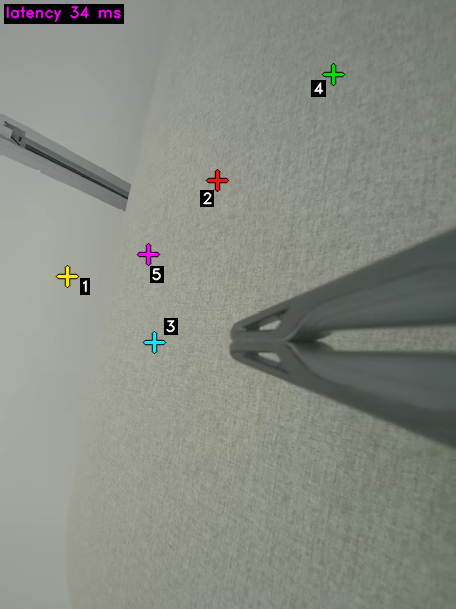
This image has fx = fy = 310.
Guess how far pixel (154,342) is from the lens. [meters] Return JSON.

{"estimate_m": 0.261}

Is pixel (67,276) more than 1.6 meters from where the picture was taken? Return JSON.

{"estimate": false}

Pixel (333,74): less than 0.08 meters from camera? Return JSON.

{"estimate": false}

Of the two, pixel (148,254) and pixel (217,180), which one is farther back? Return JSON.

{"estimate": "pixel (148,254)"}

